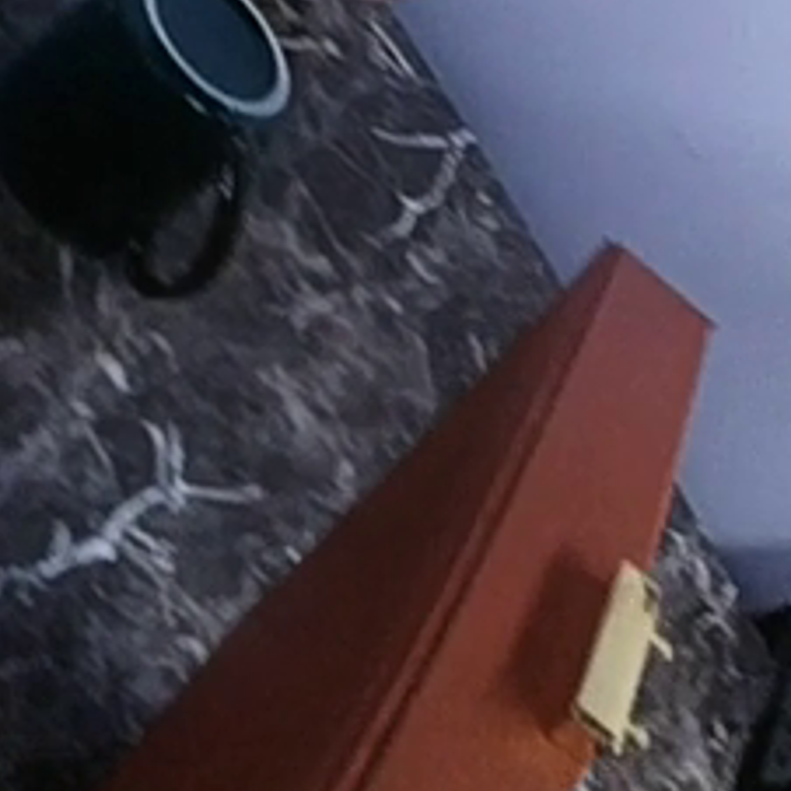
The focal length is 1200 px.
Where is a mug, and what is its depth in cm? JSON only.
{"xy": [134, 106], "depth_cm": 40.7}
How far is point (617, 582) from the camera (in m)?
0.163
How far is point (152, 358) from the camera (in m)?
0.452
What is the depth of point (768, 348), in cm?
75.6
